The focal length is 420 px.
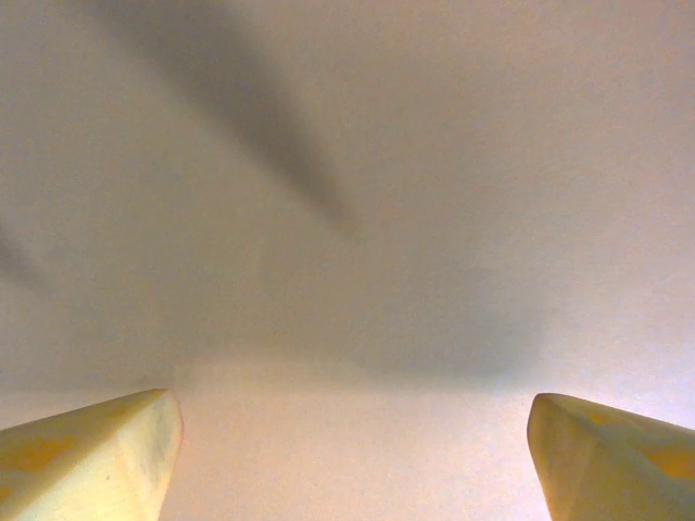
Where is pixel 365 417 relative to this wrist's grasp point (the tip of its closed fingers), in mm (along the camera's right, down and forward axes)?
(3, 6, 14)

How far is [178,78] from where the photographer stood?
0.281 feet

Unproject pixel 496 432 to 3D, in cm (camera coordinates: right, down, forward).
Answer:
(3.9, 4.5, 10.9)

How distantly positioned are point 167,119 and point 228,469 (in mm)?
88

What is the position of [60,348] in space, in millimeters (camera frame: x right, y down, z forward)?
(-69, 21, 101)

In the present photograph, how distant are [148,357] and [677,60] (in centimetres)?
13.4

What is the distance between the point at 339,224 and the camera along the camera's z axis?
94 millimetres

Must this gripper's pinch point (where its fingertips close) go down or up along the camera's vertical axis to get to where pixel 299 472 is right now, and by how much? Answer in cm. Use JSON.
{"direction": "down", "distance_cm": 2.2}

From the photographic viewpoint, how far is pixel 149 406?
0.082 meters

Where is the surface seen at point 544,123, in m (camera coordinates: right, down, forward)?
(0.042, -0.029, 0.089)

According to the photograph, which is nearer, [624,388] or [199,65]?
[199,65]

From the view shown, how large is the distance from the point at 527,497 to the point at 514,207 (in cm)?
8.1

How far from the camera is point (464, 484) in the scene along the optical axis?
0.114 m

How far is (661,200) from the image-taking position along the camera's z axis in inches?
3.71

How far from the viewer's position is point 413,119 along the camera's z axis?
0.089 meters

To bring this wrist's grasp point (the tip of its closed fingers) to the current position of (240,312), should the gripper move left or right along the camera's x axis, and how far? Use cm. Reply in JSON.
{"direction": "left", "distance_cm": 2.6}

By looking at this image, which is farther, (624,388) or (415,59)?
(624,388)

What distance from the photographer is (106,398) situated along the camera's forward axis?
0.105 metres

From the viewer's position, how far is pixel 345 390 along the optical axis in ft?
0.345

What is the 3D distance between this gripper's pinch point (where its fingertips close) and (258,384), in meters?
0.026

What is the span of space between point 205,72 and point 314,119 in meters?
0.024

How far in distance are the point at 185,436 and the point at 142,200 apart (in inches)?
2.39

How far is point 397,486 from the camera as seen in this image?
0.113 meters

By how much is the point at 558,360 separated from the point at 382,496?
5.9 cm
